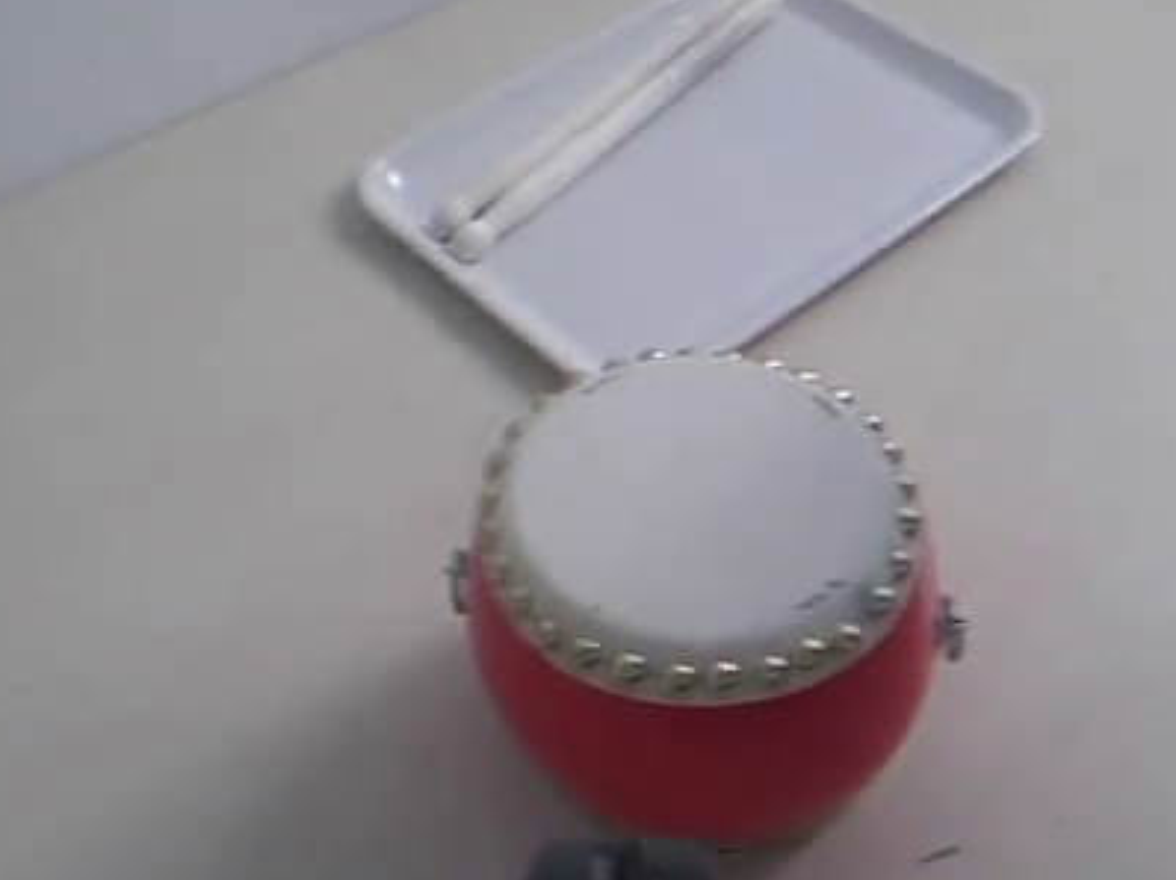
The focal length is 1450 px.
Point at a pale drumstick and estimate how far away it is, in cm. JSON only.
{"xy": [595, 146], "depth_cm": 63.1}
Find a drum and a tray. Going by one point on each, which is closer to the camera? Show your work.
Drum: at (713, 618), depth ≈ 36.7 cm
Tray: at (843, 131), depth ≈ 64.1 cm
Depths: 36.7 < 64.1
Closer: drum
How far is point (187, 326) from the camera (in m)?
0.59
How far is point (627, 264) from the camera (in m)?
0.60
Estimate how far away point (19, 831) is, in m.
0.46
